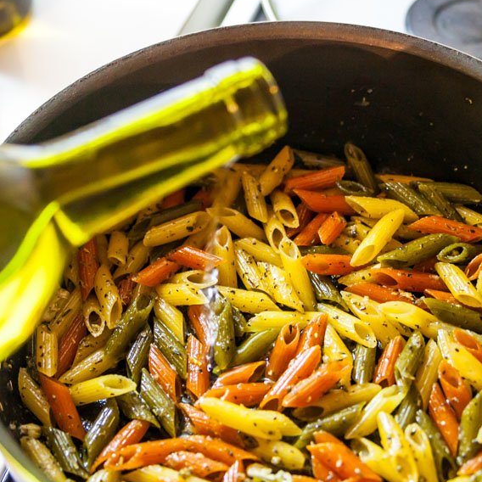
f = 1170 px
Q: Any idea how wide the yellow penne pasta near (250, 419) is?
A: Approx. 0.4 inches
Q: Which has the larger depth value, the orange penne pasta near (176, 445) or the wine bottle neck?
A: The orange penne pasta
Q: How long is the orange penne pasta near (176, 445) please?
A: Approx. 2.3 inches
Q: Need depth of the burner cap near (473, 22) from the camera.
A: Approx. 23.3 inches
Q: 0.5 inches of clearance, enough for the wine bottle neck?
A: No
